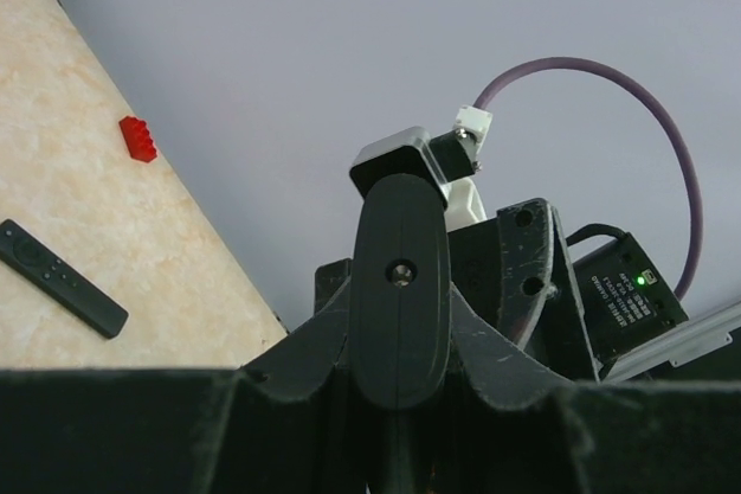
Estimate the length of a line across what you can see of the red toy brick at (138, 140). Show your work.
Real size ≈ 7.0 cm
Opposite edges: (129, 116), (146, 161)
Apparent size = √((146 - 129)² + (161 - 116)²) = 48 px
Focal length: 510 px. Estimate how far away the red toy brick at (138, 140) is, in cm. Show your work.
Depth = focal length × real size / apparent size = 510 × 7.0 / 48 = 74.4 cm
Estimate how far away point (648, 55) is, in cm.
74.9
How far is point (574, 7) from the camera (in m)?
0.74
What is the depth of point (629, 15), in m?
0.74
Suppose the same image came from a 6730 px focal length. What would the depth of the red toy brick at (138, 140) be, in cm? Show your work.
Depth = focal length × real size / apparent size = 6730 × 7.0 / 48 = 981.5 cm
